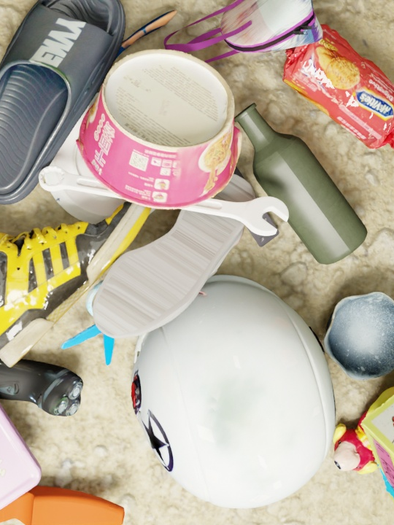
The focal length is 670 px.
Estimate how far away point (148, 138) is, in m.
0.673
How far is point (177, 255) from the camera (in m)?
0.706
